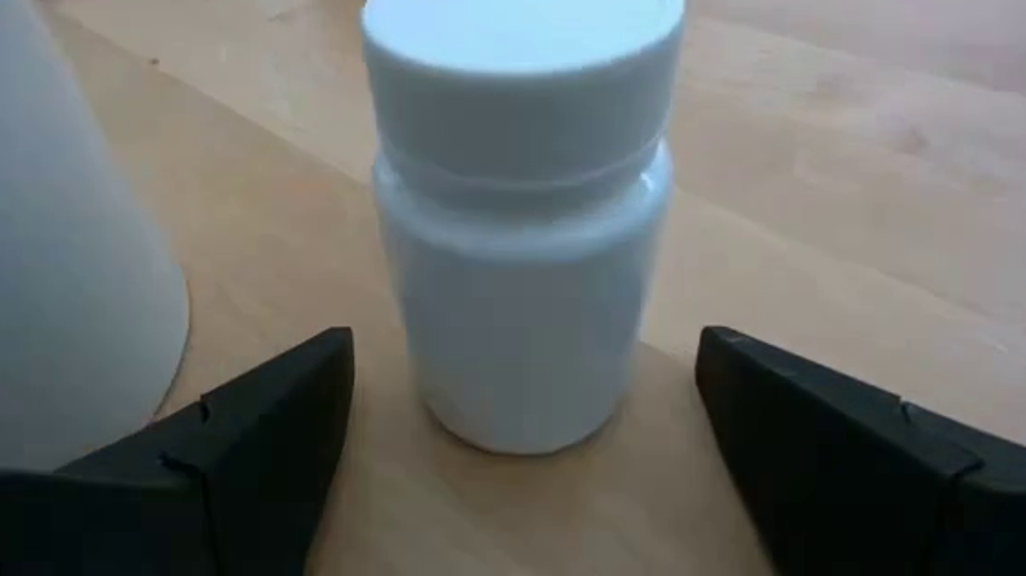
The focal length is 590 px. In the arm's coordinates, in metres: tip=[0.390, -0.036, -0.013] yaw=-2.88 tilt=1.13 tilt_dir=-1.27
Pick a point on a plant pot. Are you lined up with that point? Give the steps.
Plant pot: pixel (6, 230)
Going straight down, the gripper lands at: (523, 350)
Error right in the picture ≈ -0.070 m
Error up in the picture ≈ -0.004 m
Picture right, in the arm's axes = (cos(yaw), sin(yaw)) = (cos(-2.88), sin(-2.88)) = (-0.966, -0.259)
Picture up, in the arm's axes = (-sin(yaw), cos(yaw)) = (0.259, -0.966)
Move = error right × picture right + error up × picture up = -0.070 × (-0.966, -0.259) + (-0.004) × (0.259, -0.966) = (0.067, 0.022) m
Goal = tip + move = (0.390, -0.036) + (0.067, 0.022) = (0.457, -0.014) m
Length of the move = √(0.067² + 0.022²) = 0.071 m
Lined up (within 0.02 m)? 0.071 ≥ 0.02, so no
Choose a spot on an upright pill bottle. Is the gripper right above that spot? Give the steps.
Upright pill bottle: pixel (520, 191)
Going straight down, the gripper lands at: (523, 350)
Error right in the picture ≈ 0.001 m
Error up in the picture ≈ -0.017 m (as if seen from straight overhead; perspective puts the point's pixel above the landing spot)
Picture right, in the arm's axes = (cos(yaw), sin(yaw)) = (cos(-2.88), sin(-2.88)) = (-0.966, -0.259)
Picture up, in the arm's axes = (-sin(yaw), cos(yaw)) = (0.259, -0.966)
Move = error right × picture right + error up × picture up = 0.001 × (-0.966, -0.259) + (-0.017) × (0.259, -0.966) = (-0.005, 0.016) m
Goal = tip + move = (0.390, -0.036) + (-0.005, 0.016) = (0.385, -0.020) m
Length of the move = √((-0.005)² + 0.016²) = 0.017 m
Lined up (within 0.02 m)? 0.017 < 0.02, so yes
